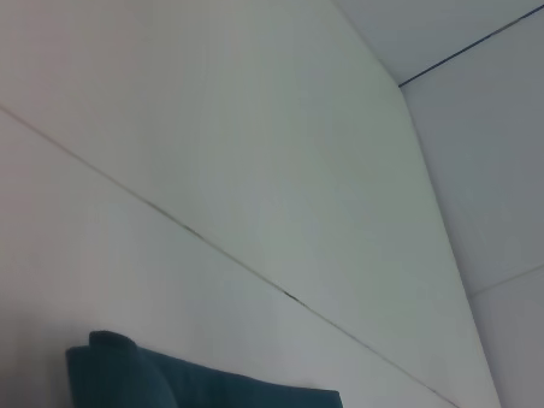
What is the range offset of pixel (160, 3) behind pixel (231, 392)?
around 0.158 m
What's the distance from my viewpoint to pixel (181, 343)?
around 0.376 m
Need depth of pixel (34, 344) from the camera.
around 0.294 m
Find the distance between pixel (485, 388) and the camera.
around 0.828 m
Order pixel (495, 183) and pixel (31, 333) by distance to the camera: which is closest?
pixel (31, 333)
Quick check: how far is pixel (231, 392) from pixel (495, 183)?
around 0.700 m
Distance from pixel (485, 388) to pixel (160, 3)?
around 0.561 m
